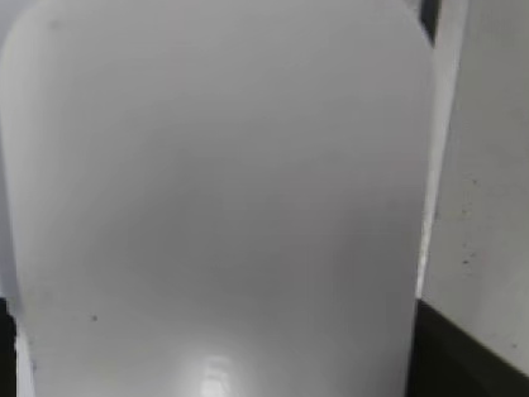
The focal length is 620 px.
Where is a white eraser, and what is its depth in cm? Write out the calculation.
Location: (213, 244)
Edges: (15, 254), (418, 254)
Size in the image = 418 - 15 = 403 px
Actual size ≈ 6.3 cm
Distance from the camera = focal length · actual size / size in the image = 620 · 6.3 / 403 = 9.7 cm
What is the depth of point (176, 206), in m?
0.093
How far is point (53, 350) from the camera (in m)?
0.103
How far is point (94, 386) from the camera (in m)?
0.105
